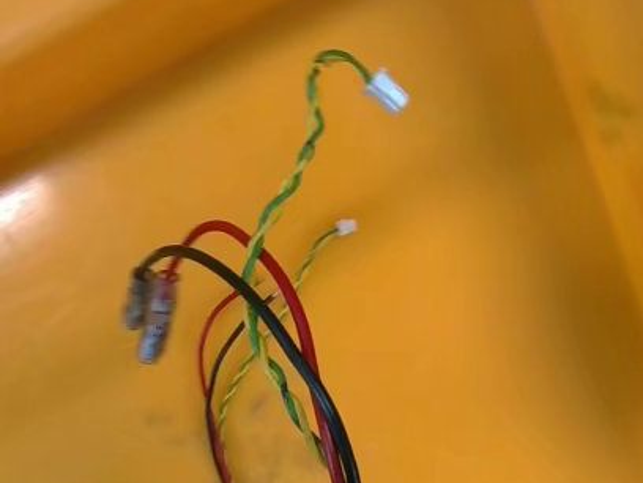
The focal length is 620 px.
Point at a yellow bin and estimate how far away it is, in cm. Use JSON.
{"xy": [539, 343], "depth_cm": 22.4}
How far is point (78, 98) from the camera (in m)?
0.17
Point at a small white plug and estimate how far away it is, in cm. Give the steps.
Pixel: (382, 87)
Endpoints: (373, 79), (402, 108)
Apparent span = sqrt((402 - 373)^2 + (108 - 79)^2) = 41 px
Actual span: about 1.2 cm
Depth = focal length * actual span / apparent span = 620 * 1.2 / 41 = 18.1 cm
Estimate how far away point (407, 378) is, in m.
0.22
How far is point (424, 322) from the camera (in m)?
0.22
